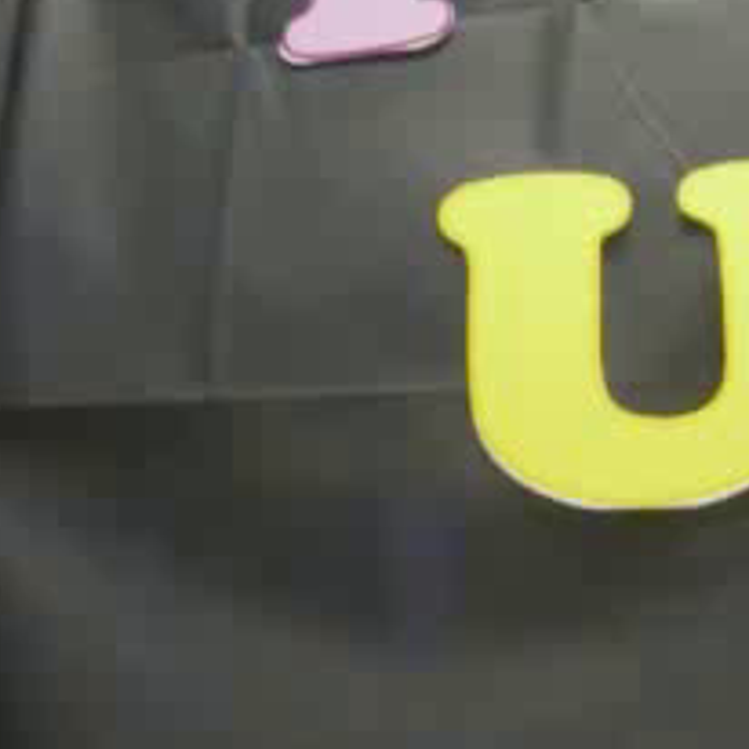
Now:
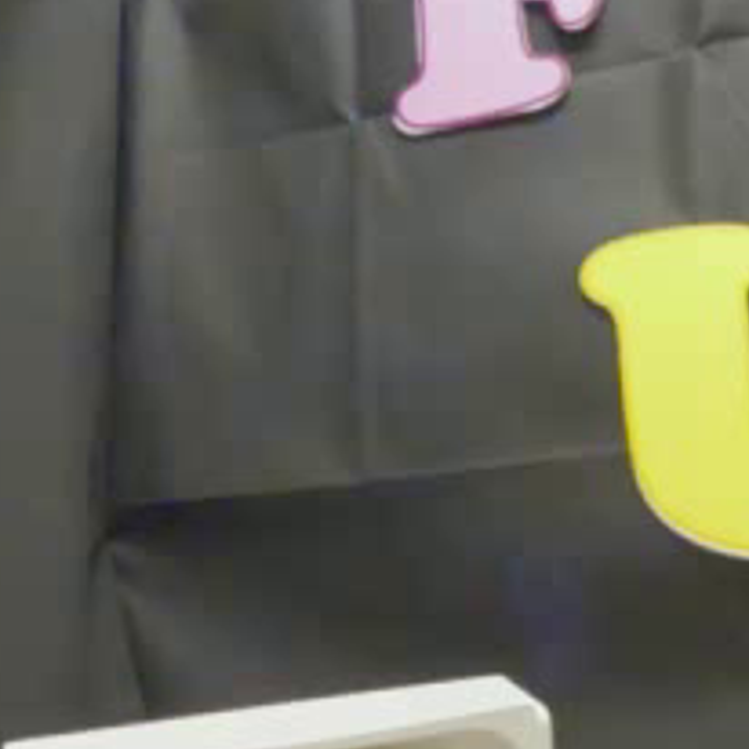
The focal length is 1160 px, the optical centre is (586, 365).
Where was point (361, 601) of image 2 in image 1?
[196, 523]
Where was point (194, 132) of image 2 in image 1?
[90, 51]
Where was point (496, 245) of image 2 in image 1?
[364, 178]
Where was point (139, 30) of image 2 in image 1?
out of view
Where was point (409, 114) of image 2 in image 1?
[293, 44]
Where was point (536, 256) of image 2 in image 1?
[401, 192]
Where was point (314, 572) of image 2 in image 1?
[154, 491]
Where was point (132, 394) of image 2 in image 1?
out of view
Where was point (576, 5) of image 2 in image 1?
out of view
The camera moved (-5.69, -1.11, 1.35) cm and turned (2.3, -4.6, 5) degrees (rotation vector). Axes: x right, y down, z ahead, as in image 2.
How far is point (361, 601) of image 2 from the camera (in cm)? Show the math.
Match in image 1: (196, 523)
Lens distortion: too large to triangulate
Depth: about 105.1 cm
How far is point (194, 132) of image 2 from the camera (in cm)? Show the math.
Match in image 1: (90, 51)
Lens distortion: too large to triangulate
Depth: about 128.2 cm
